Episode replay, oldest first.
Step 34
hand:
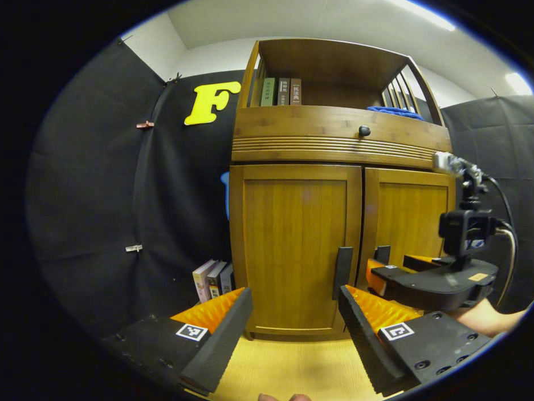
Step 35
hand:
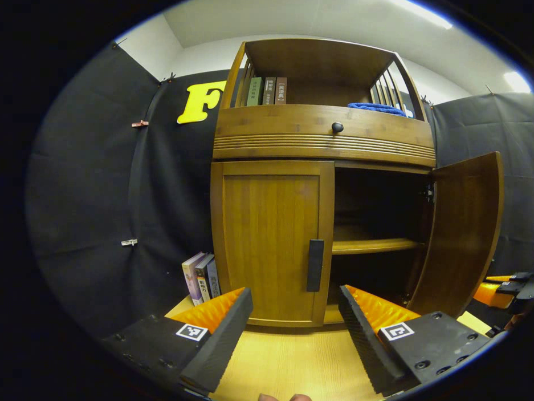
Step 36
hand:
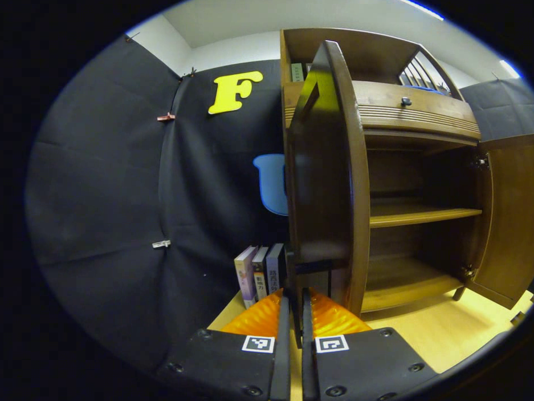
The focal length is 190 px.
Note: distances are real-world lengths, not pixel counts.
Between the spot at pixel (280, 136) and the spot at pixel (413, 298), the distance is 0.911 meters.
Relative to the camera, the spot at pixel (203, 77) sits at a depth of 0.851 meters.
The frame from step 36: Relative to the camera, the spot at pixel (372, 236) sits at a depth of 0.677 meters.
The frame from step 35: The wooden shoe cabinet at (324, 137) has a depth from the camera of 0.374 meters.
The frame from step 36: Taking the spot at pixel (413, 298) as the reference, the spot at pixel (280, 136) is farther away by 0.473 meters.
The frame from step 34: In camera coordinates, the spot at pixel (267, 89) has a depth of 0.590 meters.
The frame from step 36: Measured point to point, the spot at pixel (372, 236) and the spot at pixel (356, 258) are 0.712 meters apart.
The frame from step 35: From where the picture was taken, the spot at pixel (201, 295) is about 0.615 meters away.
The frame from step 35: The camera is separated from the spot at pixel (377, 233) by 0.497 meters.
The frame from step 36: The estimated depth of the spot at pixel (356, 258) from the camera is 0.101 meters.
